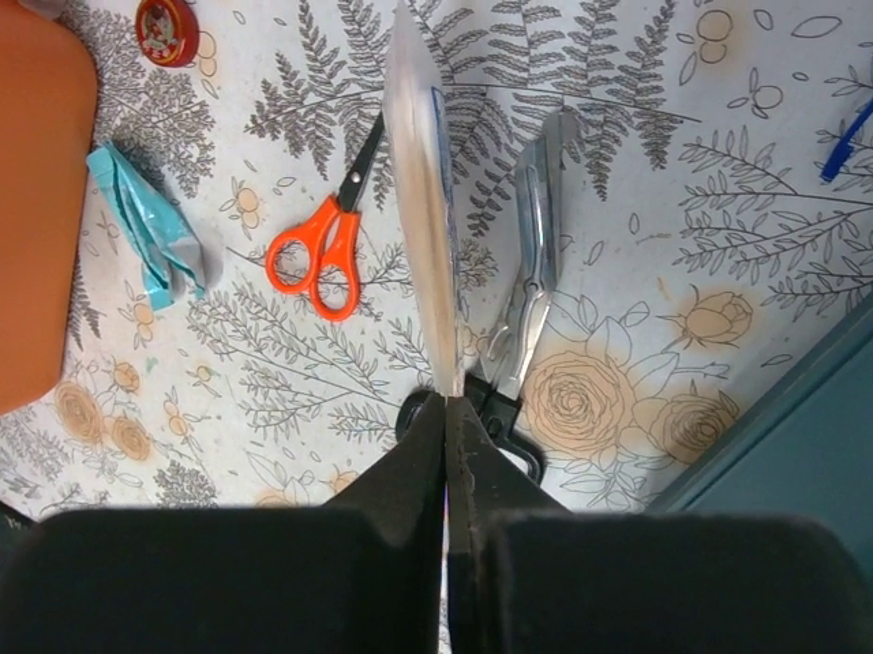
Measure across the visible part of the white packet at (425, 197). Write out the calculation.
Physical size: about 1.2 cm
Endpoints: (399, 201), (450, 195)
Size in pixels = sqrt((450 - 399)^2 + (201 - 195)^2) = 51 px
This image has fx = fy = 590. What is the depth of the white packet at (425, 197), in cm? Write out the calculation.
Depth = focal length * physical size / size in pixels = 590 * 1.2 / 51 = 13.9 cm
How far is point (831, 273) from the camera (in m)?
0.17
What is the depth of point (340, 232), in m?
0.22
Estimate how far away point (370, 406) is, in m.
0.25
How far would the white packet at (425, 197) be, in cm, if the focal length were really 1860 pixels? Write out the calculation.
Depth = focal length * physical size / size in pixels = 1860 * 1.2 / 51 = 43.8 cm
